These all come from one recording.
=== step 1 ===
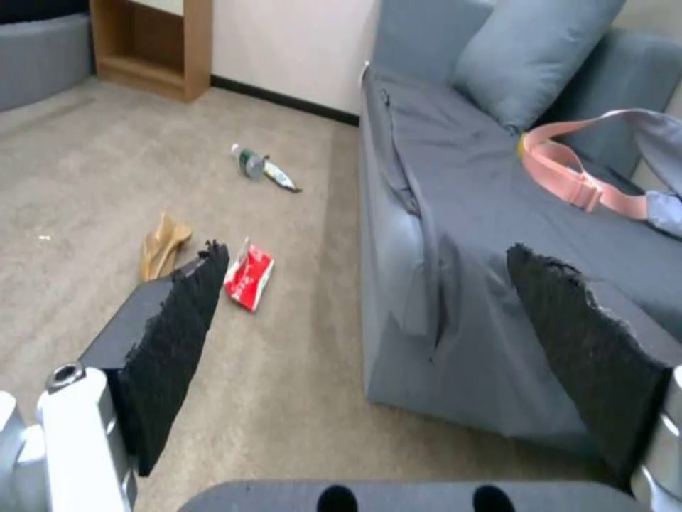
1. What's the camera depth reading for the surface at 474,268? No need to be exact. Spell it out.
Forty-seven centimetres
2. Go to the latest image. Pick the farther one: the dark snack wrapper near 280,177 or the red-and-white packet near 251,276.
The dark snack wrapper
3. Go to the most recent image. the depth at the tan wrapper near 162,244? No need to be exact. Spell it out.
Seventy-seven centimetres
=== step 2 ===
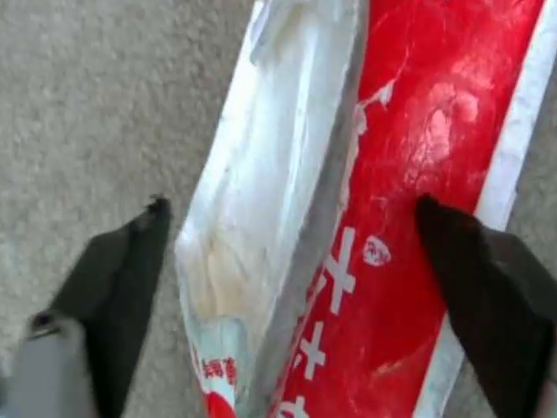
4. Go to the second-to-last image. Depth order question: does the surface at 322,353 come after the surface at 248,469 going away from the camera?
Yes
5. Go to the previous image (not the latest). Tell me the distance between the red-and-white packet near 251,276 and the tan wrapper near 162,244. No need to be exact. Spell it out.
Twenty centimetres
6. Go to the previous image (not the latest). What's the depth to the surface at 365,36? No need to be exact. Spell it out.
One hundred seventy-seven centimetres
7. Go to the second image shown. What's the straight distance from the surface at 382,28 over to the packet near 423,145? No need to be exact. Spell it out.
Three centimetres
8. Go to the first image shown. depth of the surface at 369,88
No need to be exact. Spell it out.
One hundred twenty-four centimetres
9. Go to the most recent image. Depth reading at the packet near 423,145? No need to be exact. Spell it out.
Twelve centimetres
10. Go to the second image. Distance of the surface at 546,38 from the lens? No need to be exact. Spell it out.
Twelve centimetres
